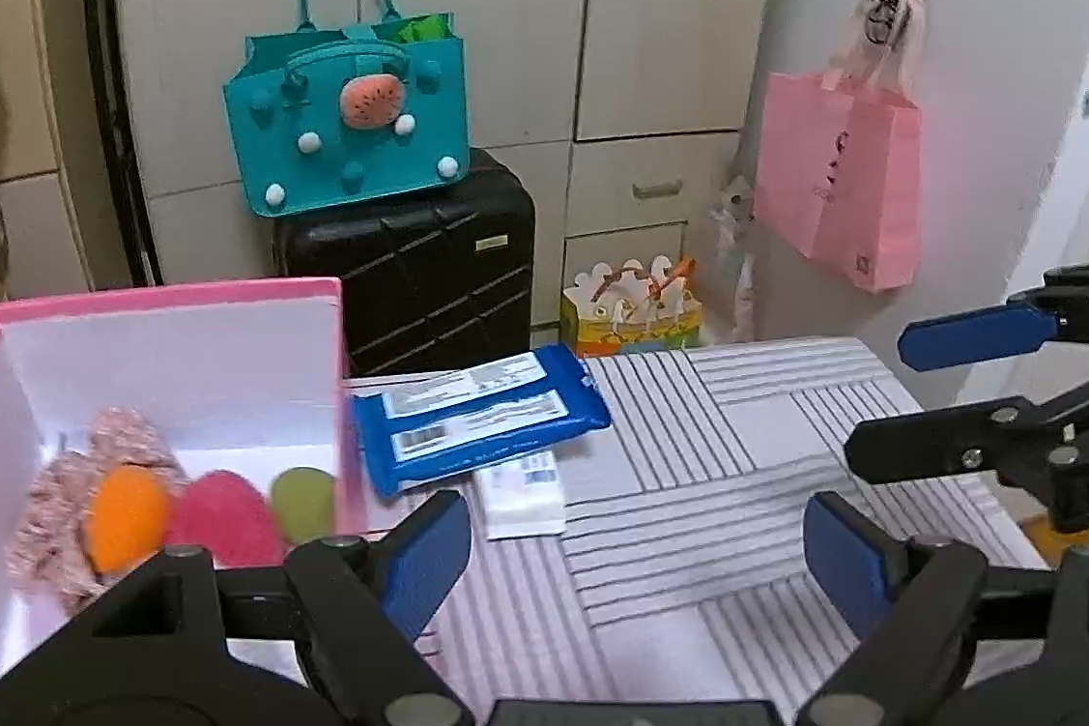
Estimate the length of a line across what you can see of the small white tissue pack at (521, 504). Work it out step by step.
Actual size ~ 3.9 cm
Endpoints: (512, 461), (529, 536)
Size in the image = sqrt((529 - 512)**2 + (536 - 461)**2) = 77 px
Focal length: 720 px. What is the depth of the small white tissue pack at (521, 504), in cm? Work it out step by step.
Depth = focal length * actual size / size in the image = 720 * 3.9 / 77 = 36.5 cm
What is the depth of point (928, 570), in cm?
8.9
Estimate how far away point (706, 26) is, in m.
1.132
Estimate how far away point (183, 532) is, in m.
0.260
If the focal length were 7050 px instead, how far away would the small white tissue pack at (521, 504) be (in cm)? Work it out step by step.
Depth = focal length * actual size / size in the image = 7050 * 3.9 / 77 = 357.1 cm
